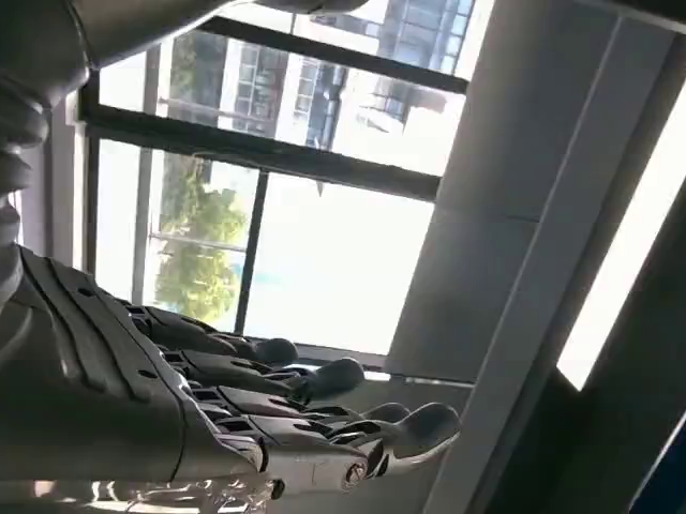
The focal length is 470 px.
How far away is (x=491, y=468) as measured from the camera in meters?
2.57

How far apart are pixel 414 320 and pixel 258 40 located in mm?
1495

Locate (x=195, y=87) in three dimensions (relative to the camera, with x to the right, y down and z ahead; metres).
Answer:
(-0.671, -0.774, 2.111)

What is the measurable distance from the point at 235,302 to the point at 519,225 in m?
1.45

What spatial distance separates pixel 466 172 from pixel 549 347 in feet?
3.24

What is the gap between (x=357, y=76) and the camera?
7.005 feet

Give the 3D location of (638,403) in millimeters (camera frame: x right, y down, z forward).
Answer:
(1230, 610, 1909)

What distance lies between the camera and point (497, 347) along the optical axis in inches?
92.03

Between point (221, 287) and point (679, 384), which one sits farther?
point (221, 287)

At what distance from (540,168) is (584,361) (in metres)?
0.92

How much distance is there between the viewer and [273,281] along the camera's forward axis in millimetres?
2393

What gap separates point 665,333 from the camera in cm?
181.0

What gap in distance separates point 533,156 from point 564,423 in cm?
133.2

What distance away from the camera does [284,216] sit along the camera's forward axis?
2282mm

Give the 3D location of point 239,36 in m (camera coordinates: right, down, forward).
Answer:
(-0.456, -0.973, 2.047)

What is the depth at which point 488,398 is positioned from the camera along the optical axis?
8.031ft

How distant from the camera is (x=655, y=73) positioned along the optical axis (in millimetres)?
1843

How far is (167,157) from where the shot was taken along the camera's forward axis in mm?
2151

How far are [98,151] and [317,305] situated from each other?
49.50 inches
